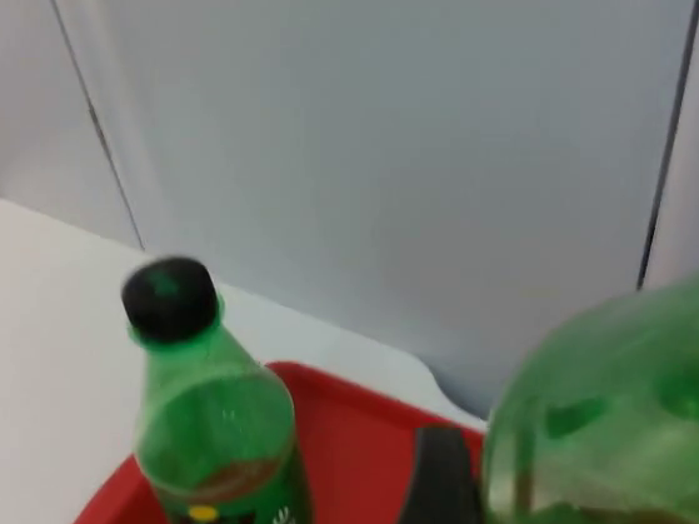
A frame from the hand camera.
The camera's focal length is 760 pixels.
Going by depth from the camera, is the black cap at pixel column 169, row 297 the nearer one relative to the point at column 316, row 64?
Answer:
Yes.
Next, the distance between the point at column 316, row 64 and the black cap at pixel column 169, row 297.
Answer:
roughly 20.9 centimeters
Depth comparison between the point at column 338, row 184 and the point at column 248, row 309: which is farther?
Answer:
That would be the point at column 248, row 309.
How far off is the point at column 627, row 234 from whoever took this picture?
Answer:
I'd estimate 38.1 centimeters.
